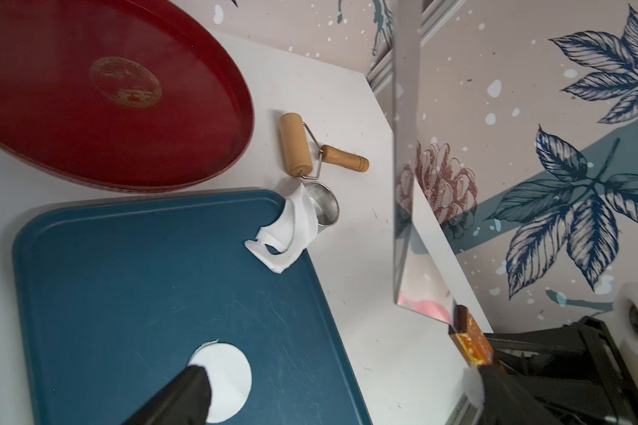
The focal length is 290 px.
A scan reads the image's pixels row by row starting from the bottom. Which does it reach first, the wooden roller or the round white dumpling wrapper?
the round white dumpling wrapper

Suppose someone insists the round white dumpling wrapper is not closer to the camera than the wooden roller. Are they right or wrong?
wrong

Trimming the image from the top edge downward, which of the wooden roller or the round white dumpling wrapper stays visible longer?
the round white dumpling wrapper

